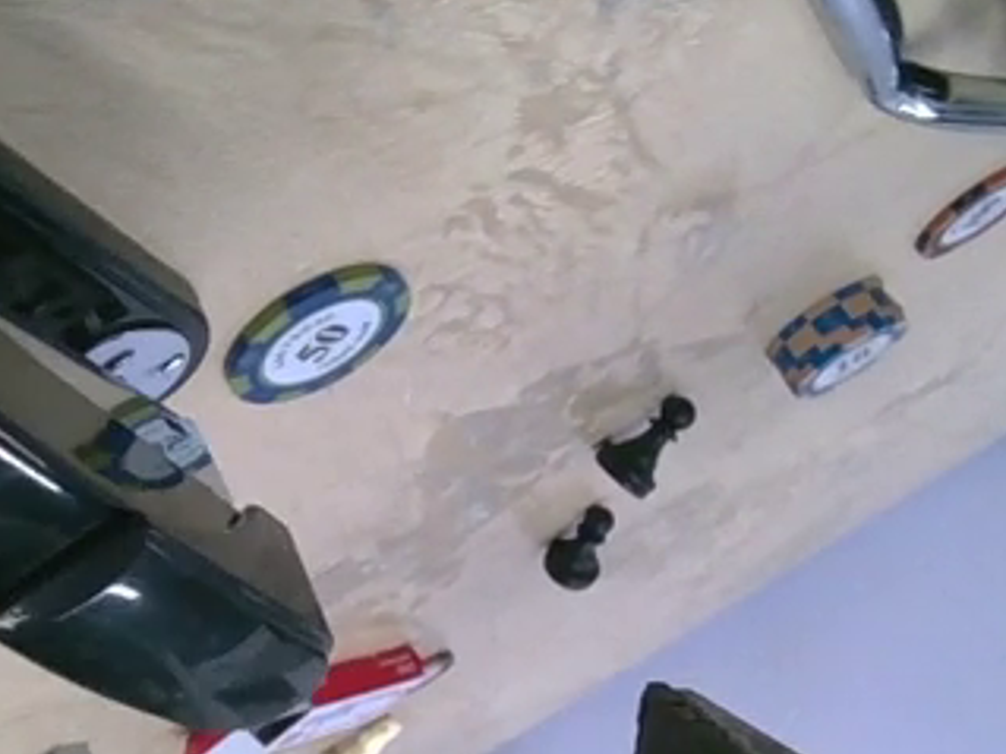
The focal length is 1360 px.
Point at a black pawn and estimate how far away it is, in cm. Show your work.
Pixel: (625, 455)
Opposite edges: (614, 478), (689, 402)
Span in pixels = √((689 - 614)² + (478 - 402)²) = 107 px
Real span ≈ 3.3 cm
Distance = focal length · real span / span in pixels = 1360 · 3.3 / 107 = 41.9 cm
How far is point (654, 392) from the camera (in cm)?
40.8
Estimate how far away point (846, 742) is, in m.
0.894
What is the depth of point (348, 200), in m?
0.230
